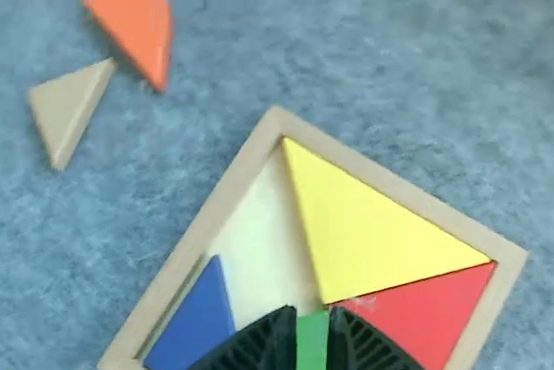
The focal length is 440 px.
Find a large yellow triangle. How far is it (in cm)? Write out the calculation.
Location: (362, 231)
Endpoints: (327, 302), (388, 198)
Size in the image = √((388 - 327)² + (302 - 198)²) = 121 px
True size ≈ 5.0 cm
Depth = focal length × true size / size in the image = 440 × 5.0 / 121 = 18.2 cm
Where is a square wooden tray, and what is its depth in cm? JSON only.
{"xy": [495, 294], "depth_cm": 18.0}
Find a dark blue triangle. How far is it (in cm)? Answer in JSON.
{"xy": [191, 331], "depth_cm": 17.0}
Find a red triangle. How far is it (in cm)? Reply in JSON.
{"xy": [431, 315], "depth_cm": 17.5}
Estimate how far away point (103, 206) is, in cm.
18.4
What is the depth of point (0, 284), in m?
0.174
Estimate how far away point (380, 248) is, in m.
0.178
